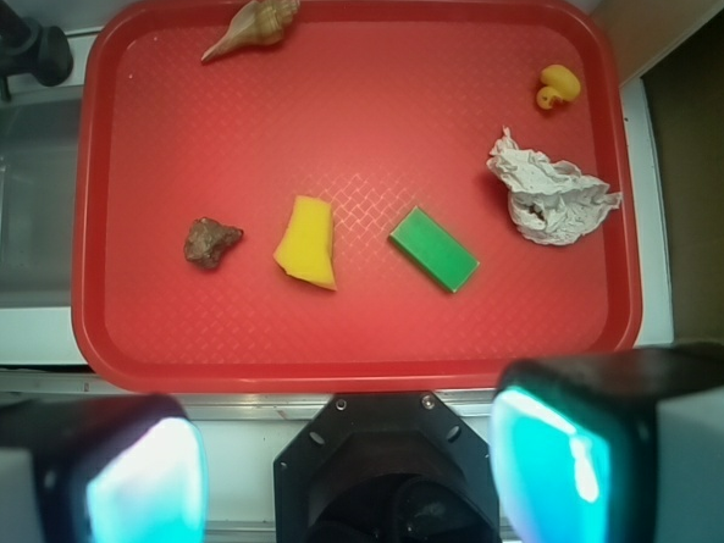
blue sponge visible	nope
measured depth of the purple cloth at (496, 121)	purple cloth not found
the point at (122, 314) observed depth	28.1 centimeters
